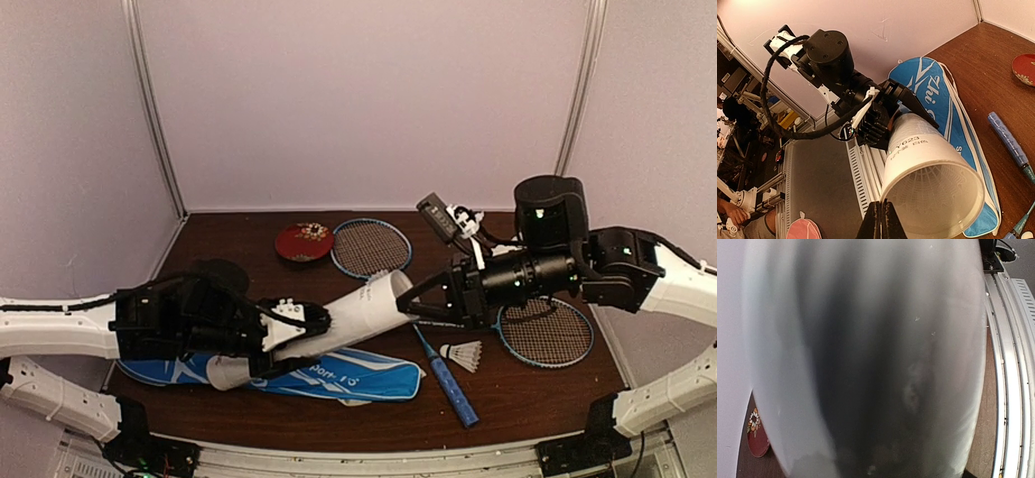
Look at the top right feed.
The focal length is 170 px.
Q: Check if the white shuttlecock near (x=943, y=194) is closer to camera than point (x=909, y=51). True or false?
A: True
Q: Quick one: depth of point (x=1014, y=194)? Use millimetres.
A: 252 mm
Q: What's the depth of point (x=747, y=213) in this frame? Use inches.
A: 24.4 in
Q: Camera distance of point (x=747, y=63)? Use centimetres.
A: 52.2 cm
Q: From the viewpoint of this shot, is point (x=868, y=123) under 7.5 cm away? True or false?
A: False
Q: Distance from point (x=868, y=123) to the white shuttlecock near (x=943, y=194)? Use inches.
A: 3.8 in
